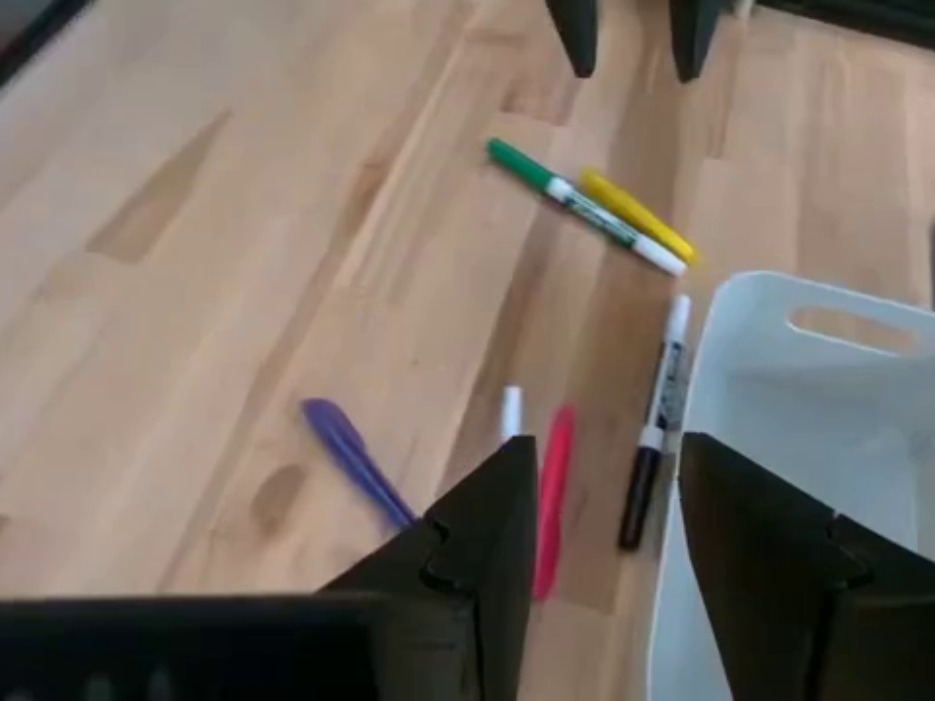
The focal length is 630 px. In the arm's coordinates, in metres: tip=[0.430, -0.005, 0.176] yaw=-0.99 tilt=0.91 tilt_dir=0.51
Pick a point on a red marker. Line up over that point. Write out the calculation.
Red marker: pixel (554, 476)
Going straight down, the gripper lands at: (544, 620)
Error right in the picture ≈ 0.002 m
Error up in the picture ≈ 0.058 m
Picture right, in the arm's axes = (cos(yaw), sin(yaw)) = (cos(-0.99), sin(-0.99)) = (0.549, -0.836)
Picture up, in the arm's axes = (-sin(yaw), cos(yaw)) = (0.836, 0.549)
Move = error right · picture right + error up · picture up = 0.002 · (0.549, -0.836) + 0.058 · (0.836, 0.549) = (0.050, 0.030) m
Goal = tip + move = (0.430, -0.005) + (0.050, 0.030) = (0.480, 0.025) m
Distance to move = √(0.050² + 0.030²) = 0.058 m
Already lined up (within 0.02 m)? 0.058 ≥ 0.02, so no
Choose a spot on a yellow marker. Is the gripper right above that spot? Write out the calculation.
Yellow marker: pixel (597, 187)
Going straight down, the gripper lands at: (544, 620)
Error right in the picture ≈ 0.024 m
Error up in the picture ≈ 0.227 m
Picture right, in the arm's axes = (cos(yaw), sin(yaw)) = (cos(-0.99), sin(-0.99)) = (0.549, -0.836)
Picture up, in the arm's axes = (-sin(yaw), cos(yaw)) = (0.836, 0.549)
Move = error right · picture right + error up · picture up = 0.024 · (0.549, -0.836) + 0.227 · (0.836, 0.549) = (0.203, 0.105) m
Goal = tip + move = (0.430, -0.005) + (0.203, 0.105) = (0.633, 0.100) m
Distance to move = √(0.203² + 0.105²) = 0.229 m
Lined up (within 0.02 m)? 0.229 ≥ 0.02, so no
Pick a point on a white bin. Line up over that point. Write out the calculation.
White bin: pixel (914, 435)
Going straight down, the gripper lands at: (544, 620)
Error right in the picture ≈ 0.179 m
Error up in the picture ≈ 0.086 m
Picture right, in the arm's axes = (cos(yaw), sin(yaw)) = (cos(-0.99), sin(-0.99)) = (0.549, -0.836)
Picture up, in the arm's axes = (-sin(yaw), cos(yaw)) = (0.836, 0.549)
Move = error right · picture right + error up · picture up = 0.179 · (0.549, -0.836) + 0.086 · (0.836, 0.549) = (0.170, -0.102) m
Goal = tip + move = (0.430, -0.005) + (0.170, -0.102) = (0.600, -0.107) m
Distance to move = √(0.170² + (-0.102)²) = 0.198 m
Already lined up (within 0.02 m)? 0.198 ≥ 0.02, so no
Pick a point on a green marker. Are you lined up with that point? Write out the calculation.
Green marker: pixel (540, 178)
Going straight down, the gripper lands at: (544, 620)
Error right in the picture ≈ -0.008 m
Error up in the picture ≈ 0.230 m
Picture right, in the arm's axes = (cos(yaw), sin(yaw)) = (cos(-0.99), sin(-0.99)) = (0.549, -0.836)
Picture up, in the arm's axes = (-sin(yaw), cos(yaw)) = (0.836, 0.549)
Move = error right · picture right + error up · picture up = -0.008 · (0.549, -0.836) + 0.230 · (0.836, 0.549) = (0.188, 0.133) m
Goal = tip + move = (0.430, -0.005) + (0.188, 0.133) = (0.618, 0.128) m
Distance to move = √(0.188² + 0.133²) = 0.230 m
Lined up (within 0.02 m)? 0.230 ≥ 0.02, so no
